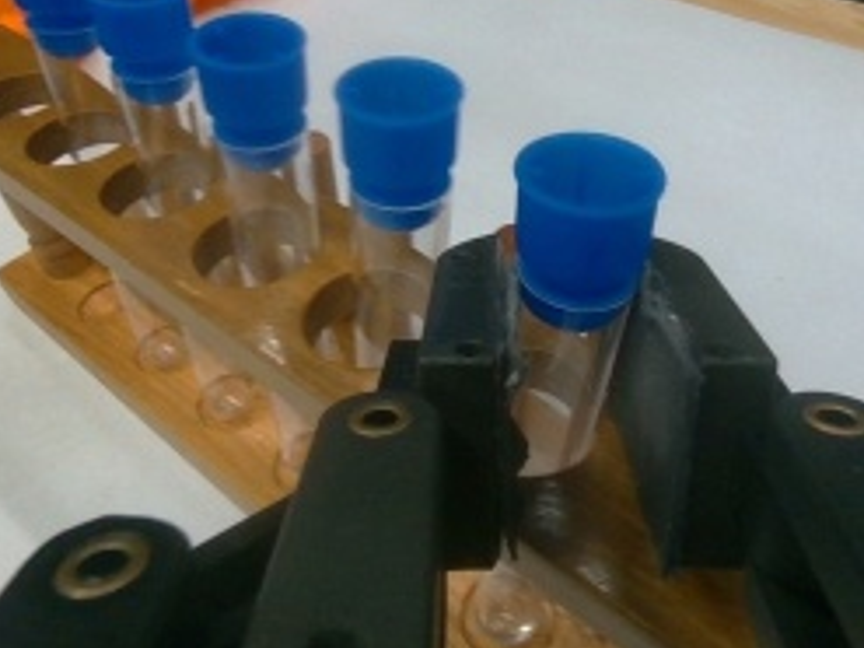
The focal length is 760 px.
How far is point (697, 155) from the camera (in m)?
0.298
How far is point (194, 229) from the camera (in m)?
0.140
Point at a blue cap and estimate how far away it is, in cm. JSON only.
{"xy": [589, 180], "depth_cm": 7.7}
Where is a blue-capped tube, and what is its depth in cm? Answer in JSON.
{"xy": [400, 96], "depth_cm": 9.7}
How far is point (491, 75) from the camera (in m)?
0.349
